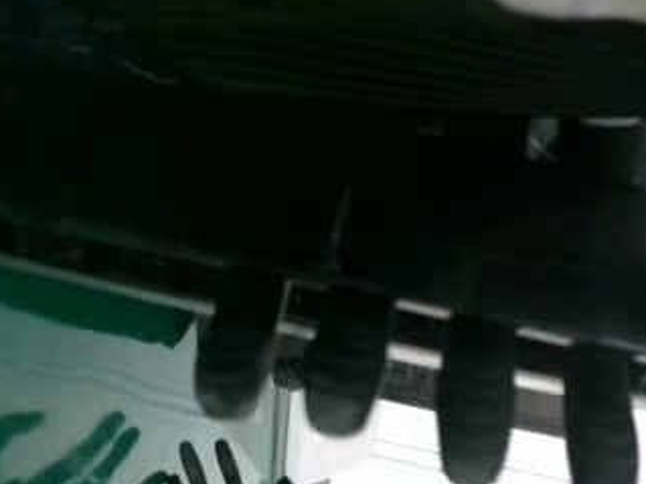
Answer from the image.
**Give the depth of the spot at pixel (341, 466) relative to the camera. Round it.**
0.84 m

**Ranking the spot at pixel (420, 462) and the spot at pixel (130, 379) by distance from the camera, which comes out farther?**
The spot at pixel (420, 462)

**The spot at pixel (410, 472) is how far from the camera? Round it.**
0.85 m

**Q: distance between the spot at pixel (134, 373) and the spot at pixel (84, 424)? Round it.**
0.05 m

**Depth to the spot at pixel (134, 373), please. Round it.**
0.40 m

